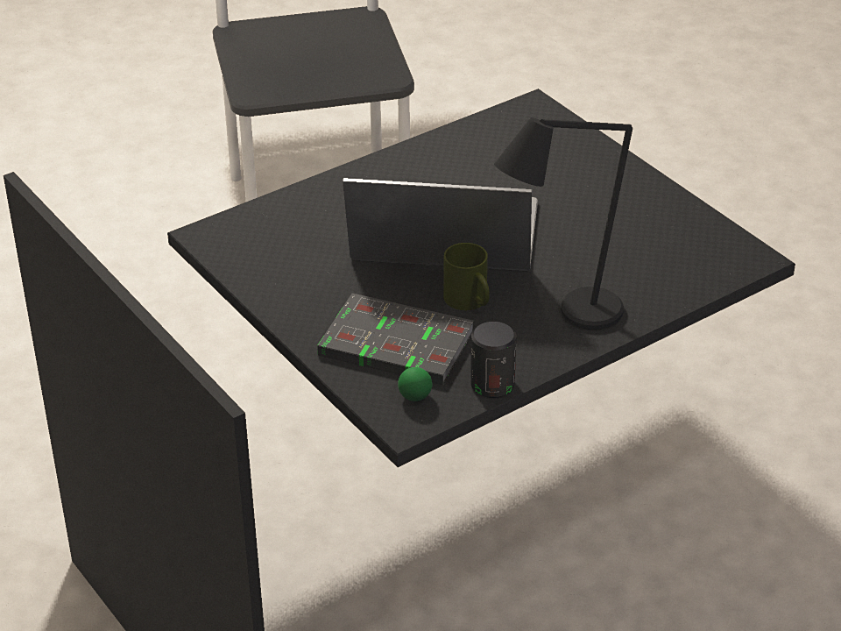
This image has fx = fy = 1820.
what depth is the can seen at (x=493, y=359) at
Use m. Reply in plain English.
2.97 m or so.
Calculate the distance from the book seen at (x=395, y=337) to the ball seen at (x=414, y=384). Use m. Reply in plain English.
That's roughly 0.16 m.
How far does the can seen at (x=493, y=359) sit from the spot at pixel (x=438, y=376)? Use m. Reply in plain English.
Roughly 0.12 m in a straight line.
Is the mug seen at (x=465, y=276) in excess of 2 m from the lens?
yes
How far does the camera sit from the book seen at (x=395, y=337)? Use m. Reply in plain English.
The camera is 3.12 m from the book seen at (x=395, y=337).
